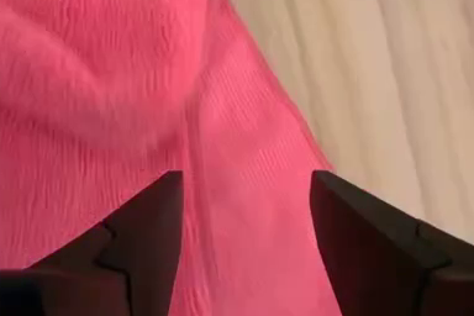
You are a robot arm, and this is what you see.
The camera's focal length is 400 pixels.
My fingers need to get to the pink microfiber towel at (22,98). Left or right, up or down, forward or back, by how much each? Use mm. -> Left 77mm; up 14mm; forward 34mm
